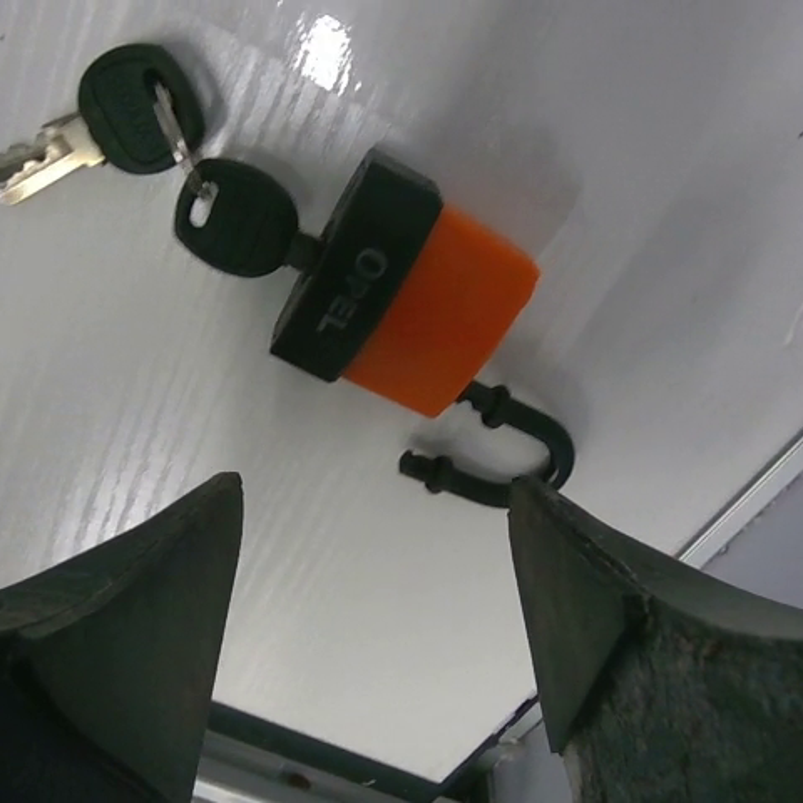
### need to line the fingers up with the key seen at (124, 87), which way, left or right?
left

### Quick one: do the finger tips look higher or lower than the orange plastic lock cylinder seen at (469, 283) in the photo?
lower

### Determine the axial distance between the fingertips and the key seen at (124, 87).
1.9 in

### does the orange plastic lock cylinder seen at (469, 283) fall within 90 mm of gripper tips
yes

